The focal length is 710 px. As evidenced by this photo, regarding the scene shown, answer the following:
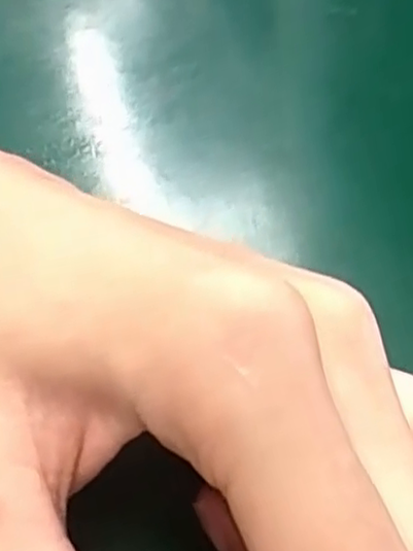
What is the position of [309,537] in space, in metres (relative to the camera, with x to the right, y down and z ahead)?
(0.014, 0.035, 0.093)

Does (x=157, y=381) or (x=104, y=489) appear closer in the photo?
(x=157, y=381)

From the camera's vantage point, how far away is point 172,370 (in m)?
0.102

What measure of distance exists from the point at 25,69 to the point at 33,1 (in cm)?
4.6

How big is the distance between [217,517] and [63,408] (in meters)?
0.044

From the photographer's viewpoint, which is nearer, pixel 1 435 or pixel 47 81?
pixel 1 435

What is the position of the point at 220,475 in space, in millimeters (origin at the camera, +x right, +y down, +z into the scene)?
(2, 28, 99)

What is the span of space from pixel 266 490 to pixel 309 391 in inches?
0.60

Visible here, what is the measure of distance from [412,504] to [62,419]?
0.059m

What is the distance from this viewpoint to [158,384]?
103mm

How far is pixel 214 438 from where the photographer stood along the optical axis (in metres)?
0.099

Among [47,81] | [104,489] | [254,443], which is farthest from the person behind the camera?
[47,81]

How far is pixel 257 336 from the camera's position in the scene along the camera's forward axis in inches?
3.93

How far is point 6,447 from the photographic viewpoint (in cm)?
11.5

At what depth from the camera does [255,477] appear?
0.096 m

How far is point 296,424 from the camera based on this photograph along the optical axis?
0.319ft

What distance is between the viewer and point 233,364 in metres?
0.099

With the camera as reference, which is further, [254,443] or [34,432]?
[34,432]

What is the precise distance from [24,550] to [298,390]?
0.164 feet

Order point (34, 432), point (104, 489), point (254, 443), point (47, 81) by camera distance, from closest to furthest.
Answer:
point (254, 443) < point (34, 432) < point (104, 489) < point (47, 81)

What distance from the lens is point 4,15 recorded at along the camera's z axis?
353 mm

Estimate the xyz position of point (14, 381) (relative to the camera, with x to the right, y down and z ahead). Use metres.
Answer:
(-0.032, 0.018, 0.119)

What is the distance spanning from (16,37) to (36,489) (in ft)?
0.910
